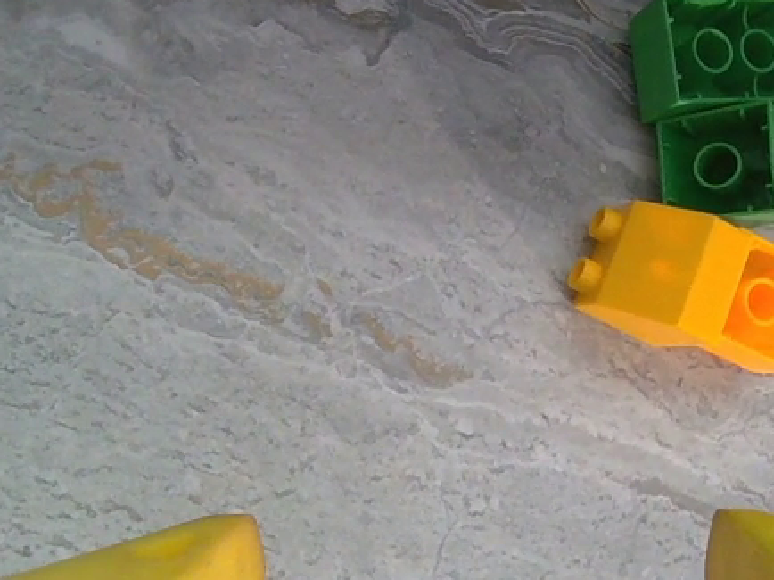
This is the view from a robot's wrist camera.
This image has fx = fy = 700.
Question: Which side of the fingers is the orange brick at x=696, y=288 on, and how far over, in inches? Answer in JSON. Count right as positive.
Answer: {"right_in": 2.1}

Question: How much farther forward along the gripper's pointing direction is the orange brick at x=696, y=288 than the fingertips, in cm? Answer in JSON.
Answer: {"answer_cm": 9.2}

